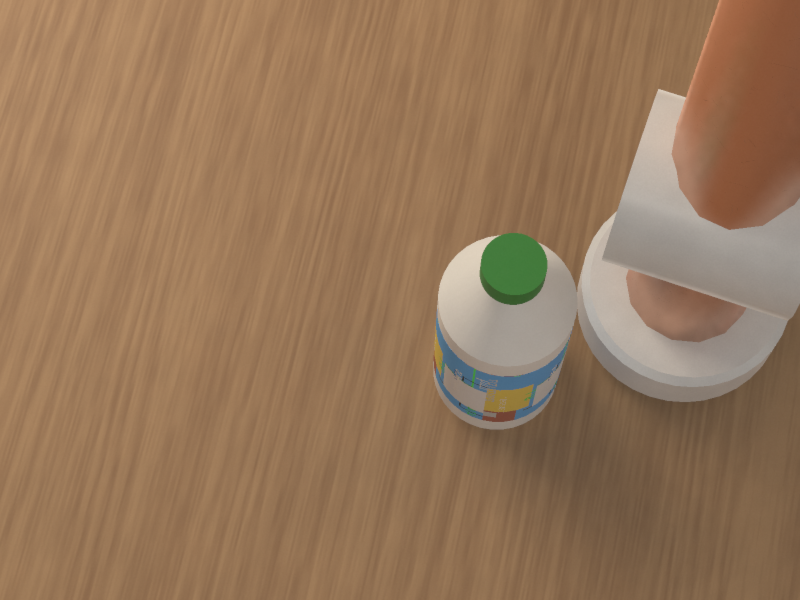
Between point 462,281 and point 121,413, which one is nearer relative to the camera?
point 462,281

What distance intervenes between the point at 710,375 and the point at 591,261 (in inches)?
3.37

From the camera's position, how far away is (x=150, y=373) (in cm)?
95.8

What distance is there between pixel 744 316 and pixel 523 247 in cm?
17.4

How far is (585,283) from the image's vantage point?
94.1cm

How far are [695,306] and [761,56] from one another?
0.659 ft

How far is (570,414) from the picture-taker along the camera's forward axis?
95.1cm

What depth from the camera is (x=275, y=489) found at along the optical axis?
93.7 cm

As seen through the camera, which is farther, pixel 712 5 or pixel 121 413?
pixel 712 5

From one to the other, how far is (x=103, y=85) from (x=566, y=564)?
0.37 meters

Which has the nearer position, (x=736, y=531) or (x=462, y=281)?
(x=462, y=281)

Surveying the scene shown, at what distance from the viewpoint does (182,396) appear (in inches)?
37.55

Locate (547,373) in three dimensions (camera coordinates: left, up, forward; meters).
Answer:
(-0.072, -0.036, 0.880)

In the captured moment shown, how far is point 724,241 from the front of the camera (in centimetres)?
80.2

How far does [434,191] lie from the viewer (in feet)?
3.26

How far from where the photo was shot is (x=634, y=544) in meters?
0.93

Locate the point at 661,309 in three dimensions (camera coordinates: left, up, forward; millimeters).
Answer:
(-130, -5, 901)
